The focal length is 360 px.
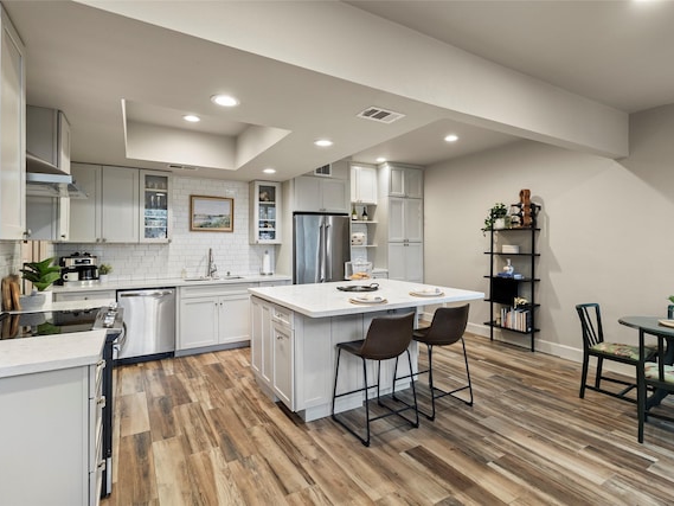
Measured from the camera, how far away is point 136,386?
11.1 ft

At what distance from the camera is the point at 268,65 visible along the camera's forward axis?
1.87 meters

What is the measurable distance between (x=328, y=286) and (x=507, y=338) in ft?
9.31

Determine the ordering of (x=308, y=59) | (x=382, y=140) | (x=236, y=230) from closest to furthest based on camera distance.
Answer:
1. (x=308, y=59)
2. (x=382, y=140)
3. (x=236, y=230)

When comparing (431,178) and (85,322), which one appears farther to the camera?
(431,178)

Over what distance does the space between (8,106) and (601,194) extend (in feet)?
16.3

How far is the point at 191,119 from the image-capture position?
12.1ft

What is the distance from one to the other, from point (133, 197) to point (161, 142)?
0.79m

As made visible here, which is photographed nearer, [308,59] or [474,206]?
[308,59]

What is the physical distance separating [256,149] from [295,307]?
200cm

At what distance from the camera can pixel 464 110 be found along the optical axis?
8.12 ft

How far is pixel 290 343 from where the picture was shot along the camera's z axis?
106 inches

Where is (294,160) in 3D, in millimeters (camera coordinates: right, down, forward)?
(-474, -1023, 3967)

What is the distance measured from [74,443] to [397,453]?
1.80 metres

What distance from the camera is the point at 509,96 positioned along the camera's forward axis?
275 centimetres

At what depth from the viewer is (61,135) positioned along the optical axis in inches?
97.1

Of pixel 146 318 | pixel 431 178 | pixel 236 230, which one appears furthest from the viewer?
pixel 431 178

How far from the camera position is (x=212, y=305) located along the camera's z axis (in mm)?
4431

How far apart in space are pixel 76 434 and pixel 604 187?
493 centimetres

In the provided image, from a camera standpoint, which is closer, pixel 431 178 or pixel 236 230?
pixel 236 230

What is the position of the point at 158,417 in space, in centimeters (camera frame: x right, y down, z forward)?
(-141, 130, 280)

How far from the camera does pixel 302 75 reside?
197cm

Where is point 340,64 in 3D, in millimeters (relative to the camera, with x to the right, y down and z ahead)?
(19, -1038, 1977)
